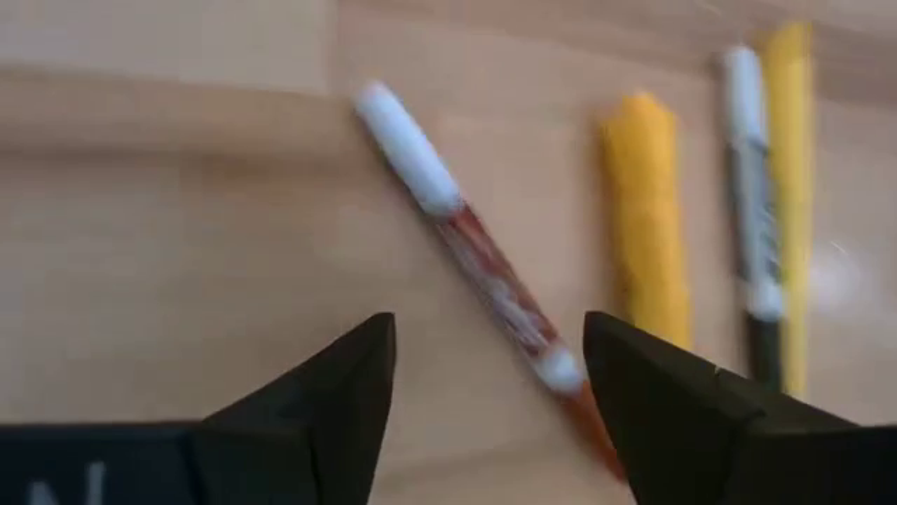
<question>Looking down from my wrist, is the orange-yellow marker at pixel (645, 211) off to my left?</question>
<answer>no</answer>
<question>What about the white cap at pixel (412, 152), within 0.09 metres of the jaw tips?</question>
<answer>yes</answer>
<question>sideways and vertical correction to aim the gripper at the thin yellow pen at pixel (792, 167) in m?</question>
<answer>right 0.11 metres; up 0.03 metres</answer>
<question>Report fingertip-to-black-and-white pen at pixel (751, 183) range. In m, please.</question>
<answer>roughly 0.11 metres</answer>
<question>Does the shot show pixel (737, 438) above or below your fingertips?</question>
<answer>below</answer>
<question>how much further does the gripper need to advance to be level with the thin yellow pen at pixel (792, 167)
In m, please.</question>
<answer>roughly 0.06 metres</answer>
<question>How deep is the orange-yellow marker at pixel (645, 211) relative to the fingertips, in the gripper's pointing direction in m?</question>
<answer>roughly 0.03 metres</answer>
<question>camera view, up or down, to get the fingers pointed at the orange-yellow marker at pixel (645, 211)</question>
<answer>up</answer>
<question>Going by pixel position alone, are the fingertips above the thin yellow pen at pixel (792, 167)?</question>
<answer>no</answer>
